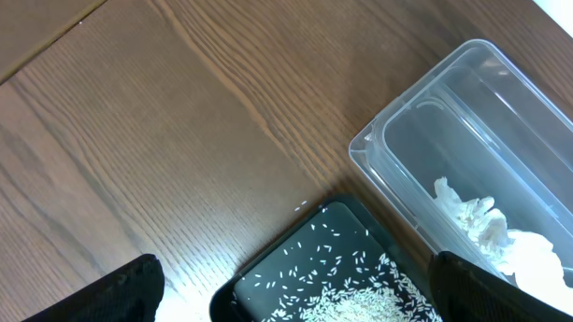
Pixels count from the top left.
Q: Where along the depth axis is the spot at pixel (169, 141), counting from the camera in centimeters?
A: 36.2
Q: Checking: how far is the spot at pixel (257, 280) from the spot at pixel (201, 204) in centimeters?
A: 10.6
Q: Calculate the distance from the spot at pixel (88, 132) to the spot at pixel (375, 183). Measure in centimeters.
A: 34.5
Q: Report the point-to-point distance between the spot at pixel (169, 141) and the spot at pixel (352, 226). Measure in centimeters.
A: 23.4
